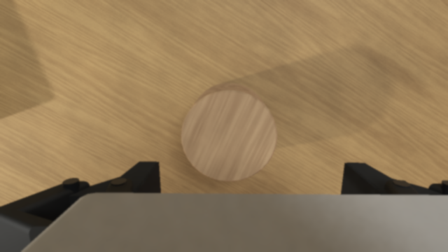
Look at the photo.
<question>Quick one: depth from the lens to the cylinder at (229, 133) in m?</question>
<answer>0.143 metres</answer>
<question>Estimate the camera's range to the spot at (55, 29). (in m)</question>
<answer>0.167 metres</answer>
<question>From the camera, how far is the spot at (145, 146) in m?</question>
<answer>0.188 metres</answer>
